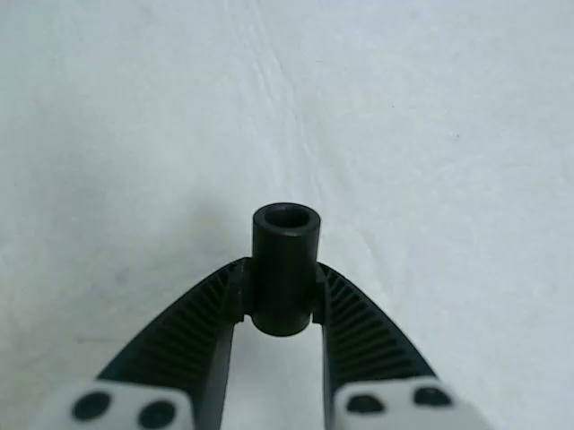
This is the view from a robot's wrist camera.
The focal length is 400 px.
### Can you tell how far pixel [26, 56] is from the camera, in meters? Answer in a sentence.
The range from the camera to pixel [26, 56] is 0.194 meters.

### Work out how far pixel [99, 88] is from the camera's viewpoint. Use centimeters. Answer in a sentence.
Pixel [99, 88] is at a depth of 18.9 centimeters.

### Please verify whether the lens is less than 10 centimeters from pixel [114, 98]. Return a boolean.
False

